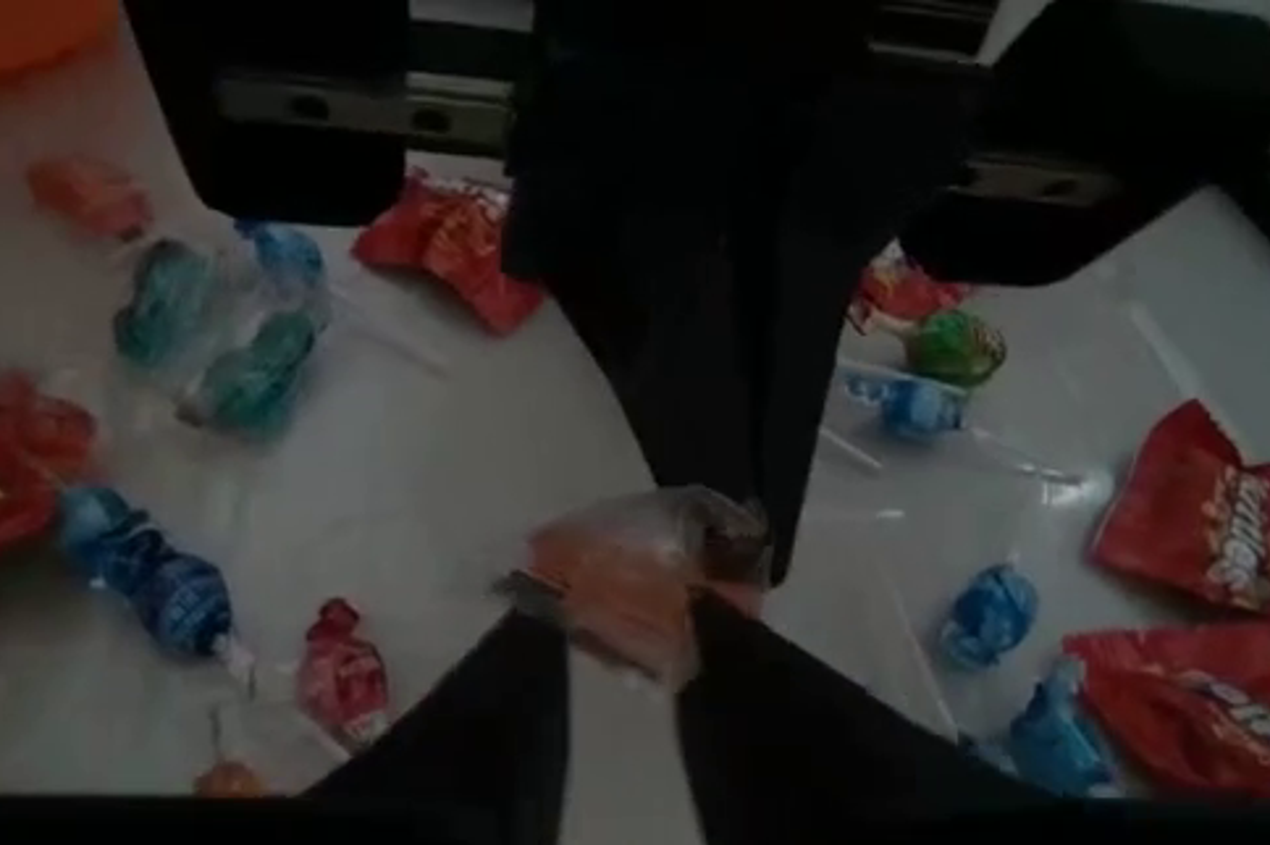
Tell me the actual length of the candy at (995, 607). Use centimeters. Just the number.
3.1
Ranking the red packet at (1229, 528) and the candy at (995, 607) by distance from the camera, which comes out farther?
red packet
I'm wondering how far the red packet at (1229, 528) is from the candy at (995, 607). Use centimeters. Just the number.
10.4
